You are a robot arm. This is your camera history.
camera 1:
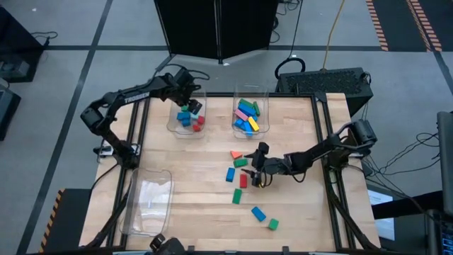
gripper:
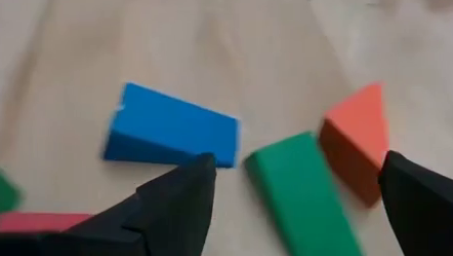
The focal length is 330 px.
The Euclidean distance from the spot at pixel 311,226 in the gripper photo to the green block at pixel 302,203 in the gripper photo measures 0.009 meters.
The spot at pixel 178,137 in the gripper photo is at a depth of 0.160 meters.
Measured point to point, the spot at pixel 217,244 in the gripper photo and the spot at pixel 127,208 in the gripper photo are 0.082 meters apart.
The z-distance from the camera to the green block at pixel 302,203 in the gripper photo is 0.137 meters.
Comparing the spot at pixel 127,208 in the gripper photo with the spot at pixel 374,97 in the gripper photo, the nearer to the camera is the spot at pixel 127,208 in the gripper photo.
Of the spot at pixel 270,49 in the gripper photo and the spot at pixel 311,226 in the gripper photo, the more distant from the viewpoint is the spot at pixel 270,49 in the gripper photo.
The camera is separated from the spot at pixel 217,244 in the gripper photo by 0.143 meters.
